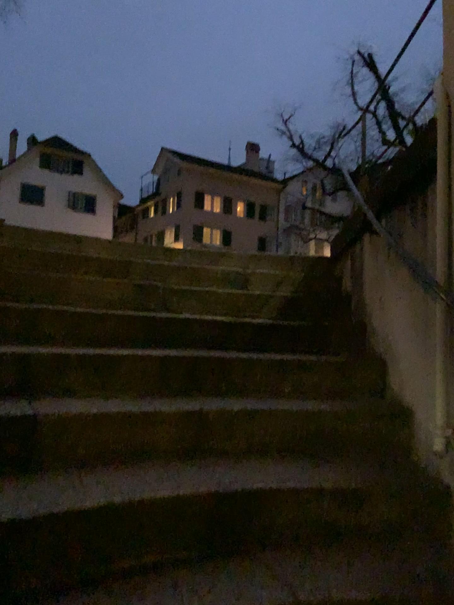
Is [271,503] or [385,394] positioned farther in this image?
[385,394]

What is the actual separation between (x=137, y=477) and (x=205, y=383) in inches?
24.2

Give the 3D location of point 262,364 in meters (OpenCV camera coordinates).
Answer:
(0.17, 0.31, 2.30)

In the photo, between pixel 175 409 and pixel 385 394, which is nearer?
pixel 175 409

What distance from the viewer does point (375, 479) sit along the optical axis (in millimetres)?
1712

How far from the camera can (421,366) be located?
181 cm

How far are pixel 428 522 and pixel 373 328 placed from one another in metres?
1.01

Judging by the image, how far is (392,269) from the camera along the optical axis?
6.80 ft

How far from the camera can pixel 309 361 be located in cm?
236

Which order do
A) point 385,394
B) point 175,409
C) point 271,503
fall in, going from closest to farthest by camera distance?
point 271,503 < point 175,409 < point 385,394

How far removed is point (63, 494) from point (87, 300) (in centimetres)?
127

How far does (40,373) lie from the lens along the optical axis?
1.87 metres

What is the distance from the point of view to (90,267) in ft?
9.29

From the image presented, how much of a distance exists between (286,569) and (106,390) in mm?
920

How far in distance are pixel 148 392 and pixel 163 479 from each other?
0.46 meters

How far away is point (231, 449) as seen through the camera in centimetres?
180

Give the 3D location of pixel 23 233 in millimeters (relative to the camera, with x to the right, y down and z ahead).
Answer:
(-1200, -367, 2980)

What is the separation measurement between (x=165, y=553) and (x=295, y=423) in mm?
700

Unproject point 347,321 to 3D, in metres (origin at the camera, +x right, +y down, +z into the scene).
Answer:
(0.65, 0.14, 2.71)

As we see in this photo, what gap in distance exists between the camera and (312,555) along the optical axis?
1423mm

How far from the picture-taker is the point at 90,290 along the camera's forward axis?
8.57 feet

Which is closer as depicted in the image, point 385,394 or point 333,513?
point 333,513

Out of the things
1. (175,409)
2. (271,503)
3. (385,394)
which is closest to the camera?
(271,503)
